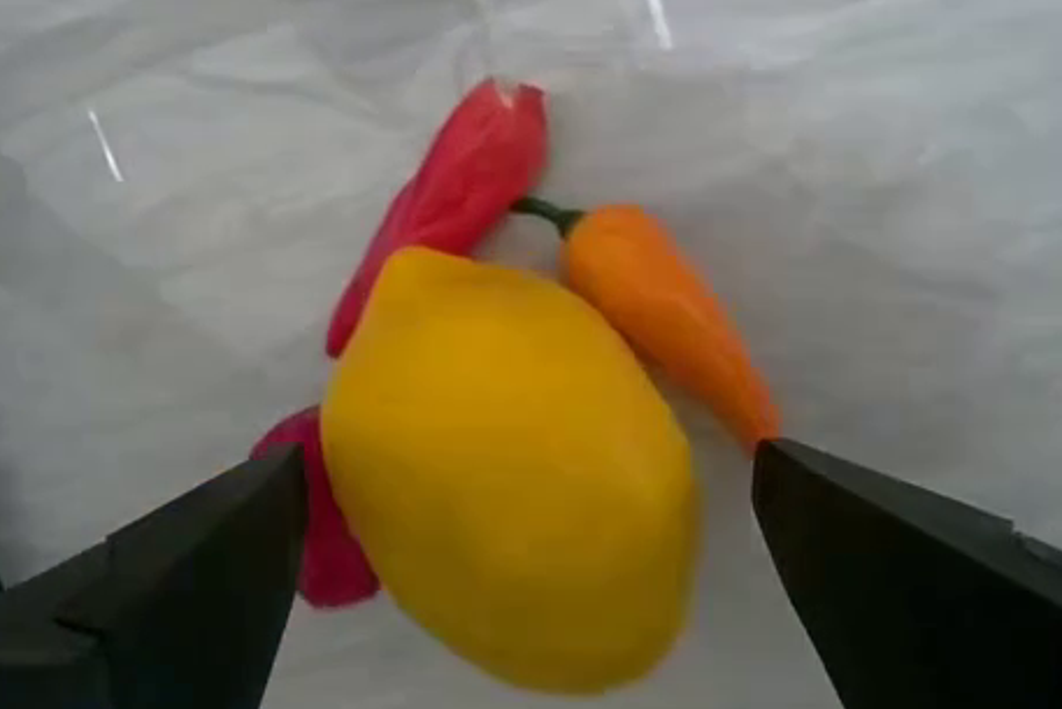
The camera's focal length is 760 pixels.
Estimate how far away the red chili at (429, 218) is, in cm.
12.4
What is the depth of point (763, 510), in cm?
10.3
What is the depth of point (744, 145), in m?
0.117
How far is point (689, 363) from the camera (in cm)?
11.3
